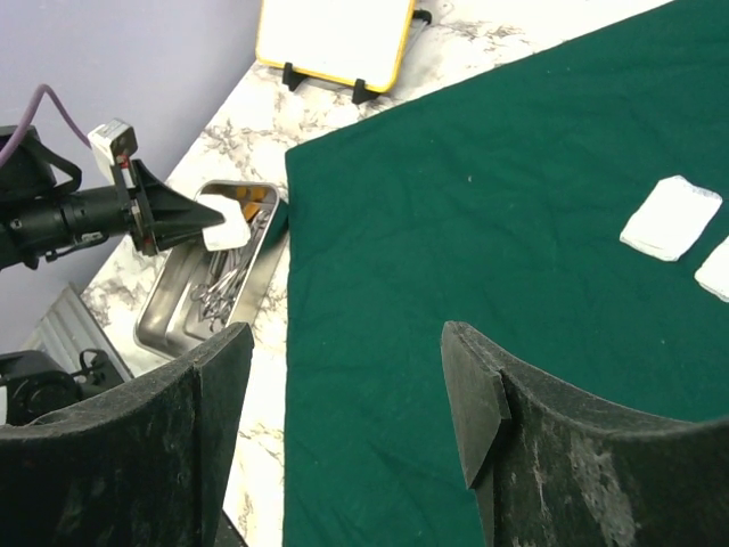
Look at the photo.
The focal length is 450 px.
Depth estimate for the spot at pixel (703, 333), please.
33.3 centimeters
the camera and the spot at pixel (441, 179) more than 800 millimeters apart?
No
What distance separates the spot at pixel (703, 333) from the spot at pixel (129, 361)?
65.6 centimeters
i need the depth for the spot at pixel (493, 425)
9.4 centimeters
